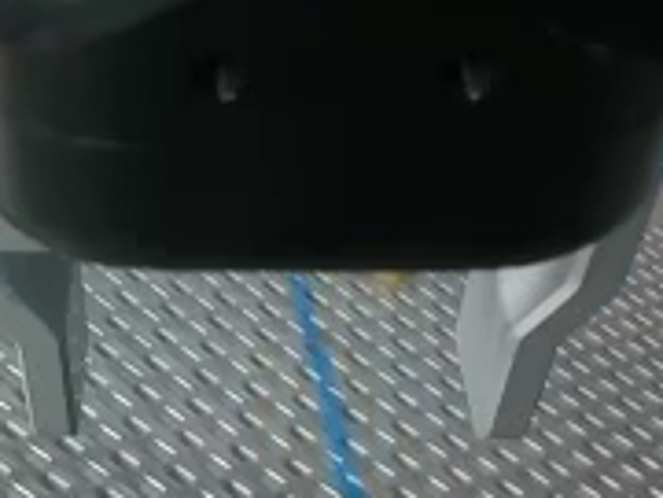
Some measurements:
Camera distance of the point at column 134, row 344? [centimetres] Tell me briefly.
I'd say 43.0 centimeters.
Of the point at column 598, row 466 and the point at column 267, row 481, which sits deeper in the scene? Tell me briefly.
Farther: the point at column 598, row 466
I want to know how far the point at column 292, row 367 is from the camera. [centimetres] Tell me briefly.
44.7 centimeters from the camera.
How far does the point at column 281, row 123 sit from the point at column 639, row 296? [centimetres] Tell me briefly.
It's about 52.7 centimeters.
